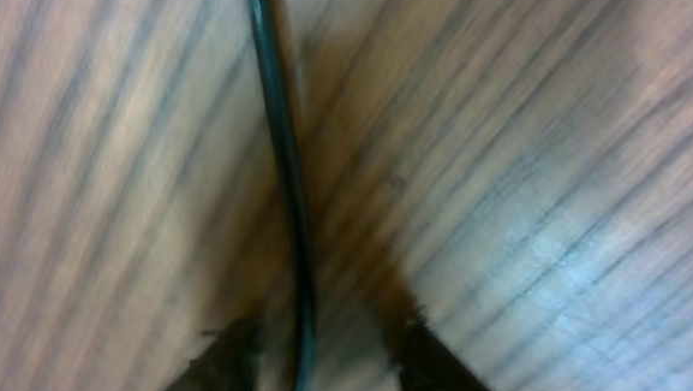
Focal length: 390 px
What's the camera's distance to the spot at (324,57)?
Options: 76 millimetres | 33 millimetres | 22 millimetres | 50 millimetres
76 millimetres
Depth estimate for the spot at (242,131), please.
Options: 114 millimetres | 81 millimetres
81 millimetres
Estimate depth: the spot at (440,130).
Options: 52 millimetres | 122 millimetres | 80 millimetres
80 millimetres
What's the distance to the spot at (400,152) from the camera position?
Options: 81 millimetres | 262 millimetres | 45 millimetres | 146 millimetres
81 millimetres
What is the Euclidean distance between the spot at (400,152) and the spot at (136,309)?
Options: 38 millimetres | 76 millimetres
76 millimetres
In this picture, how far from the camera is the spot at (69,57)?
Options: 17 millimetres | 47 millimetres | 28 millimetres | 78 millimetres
78 millimetres
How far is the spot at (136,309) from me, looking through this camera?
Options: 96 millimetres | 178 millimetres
96 millimetres
